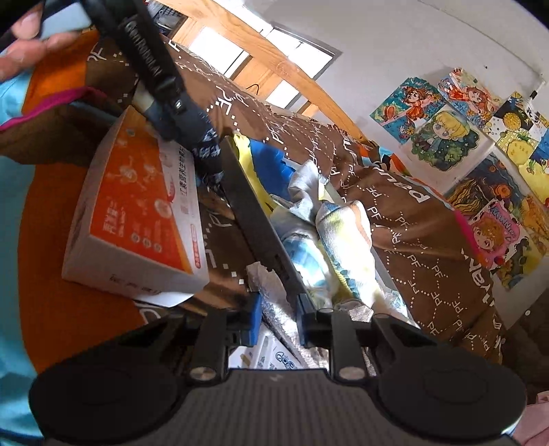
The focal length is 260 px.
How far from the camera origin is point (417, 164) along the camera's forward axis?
100.4 centimetres

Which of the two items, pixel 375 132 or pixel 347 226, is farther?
pixel 375 132

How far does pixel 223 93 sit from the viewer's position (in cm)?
26.8

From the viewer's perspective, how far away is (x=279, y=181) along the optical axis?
34.6 centimetres

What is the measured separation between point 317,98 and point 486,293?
0.734 metres

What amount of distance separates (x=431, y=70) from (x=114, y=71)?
140.8cm

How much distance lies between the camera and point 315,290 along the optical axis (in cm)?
23.0

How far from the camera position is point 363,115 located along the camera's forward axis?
3.833 ft

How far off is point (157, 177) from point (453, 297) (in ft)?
1.972

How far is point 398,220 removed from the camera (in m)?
0.530

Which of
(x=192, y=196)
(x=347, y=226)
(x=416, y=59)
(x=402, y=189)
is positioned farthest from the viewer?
(x=416, y=59)

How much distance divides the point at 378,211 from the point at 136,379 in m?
0.551

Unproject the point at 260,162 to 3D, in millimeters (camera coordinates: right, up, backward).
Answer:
(-23, 97, -317)

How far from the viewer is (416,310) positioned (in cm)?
42.9

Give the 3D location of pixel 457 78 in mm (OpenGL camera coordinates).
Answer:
(896, 796, -839)

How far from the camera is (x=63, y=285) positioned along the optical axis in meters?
0.092

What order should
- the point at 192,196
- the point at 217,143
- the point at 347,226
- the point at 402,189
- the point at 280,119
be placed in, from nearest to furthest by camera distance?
the point at 192,196, the point at 217,143, the point at 347,226, the point at 280,119, the point at 402,189

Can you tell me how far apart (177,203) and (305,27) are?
2.046 meters

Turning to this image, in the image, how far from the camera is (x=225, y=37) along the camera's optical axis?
39.8 centimetres

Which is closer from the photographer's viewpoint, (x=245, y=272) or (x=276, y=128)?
(x=245, y=272)

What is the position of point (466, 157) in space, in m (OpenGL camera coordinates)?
(0.834, 0.356, -0.860)

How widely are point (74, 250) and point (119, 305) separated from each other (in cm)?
4.2

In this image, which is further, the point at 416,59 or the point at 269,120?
the point at 416,59
